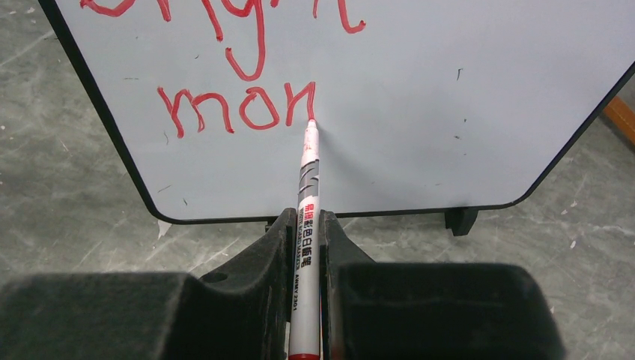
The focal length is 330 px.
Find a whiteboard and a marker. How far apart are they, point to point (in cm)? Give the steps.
Whiteboard: pixel (457, 86), depth ~ 18.2 cm
Marker: pixel (305, 304), depth ~ 10.8 cm
Difference in the image plane ~ 12.3 cm
Depth difference = 18.2 - 10.8 = 7.4 cm
Straight-line distance = sqrt(difference in the image plane**2 + depth difference**2) = sqrt(12.3**2 + 7.4**2) = 14.4 cm
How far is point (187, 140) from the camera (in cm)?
19.2
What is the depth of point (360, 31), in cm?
15.5
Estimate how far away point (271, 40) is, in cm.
15.4
